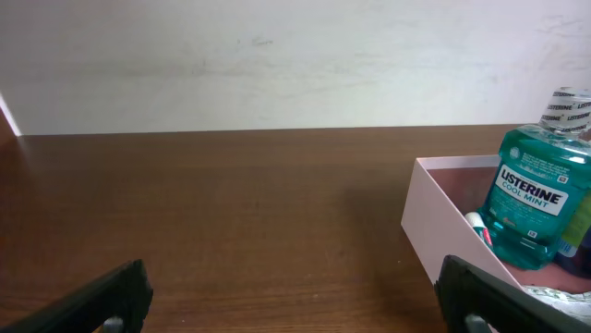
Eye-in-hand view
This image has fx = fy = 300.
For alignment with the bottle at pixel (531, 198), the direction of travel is right.
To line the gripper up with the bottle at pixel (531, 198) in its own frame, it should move 22 cm to the right and 7 cm down.
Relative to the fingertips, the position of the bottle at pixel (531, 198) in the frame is higher.
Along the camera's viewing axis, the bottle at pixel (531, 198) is 28 cm out.
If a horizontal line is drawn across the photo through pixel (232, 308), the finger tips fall above it.
